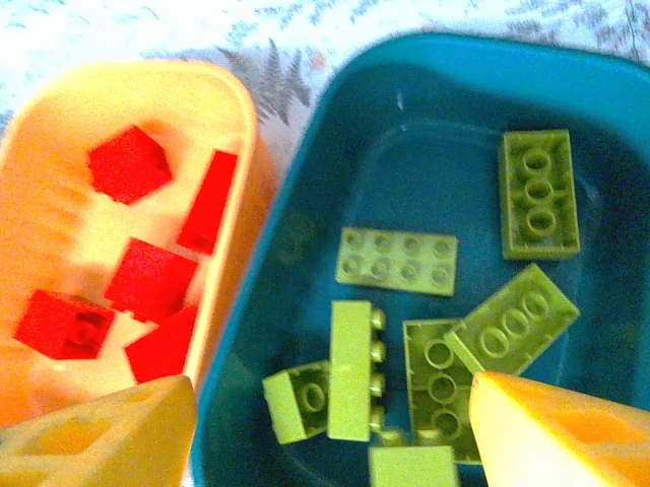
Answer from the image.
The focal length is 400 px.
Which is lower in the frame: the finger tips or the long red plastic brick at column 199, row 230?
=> The finger tips are lower in the frame.
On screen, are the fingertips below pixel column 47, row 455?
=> No.
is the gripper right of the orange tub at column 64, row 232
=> Yes
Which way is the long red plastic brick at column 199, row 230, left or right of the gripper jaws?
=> Left, judging by the image.
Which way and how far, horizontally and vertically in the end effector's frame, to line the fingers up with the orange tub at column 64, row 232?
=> In the gripper frame, pointing the fingers straight at the orange tub at column 64, row 232 calls for a shift of 18.1 cm to the left and 3.6 cm down.
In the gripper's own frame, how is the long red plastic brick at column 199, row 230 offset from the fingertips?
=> The gripper should go 7.6 cm to the left, 2.1 cm down and 14.7 cm forward.
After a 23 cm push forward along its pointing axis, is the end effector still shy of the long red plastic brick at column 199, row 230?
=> No
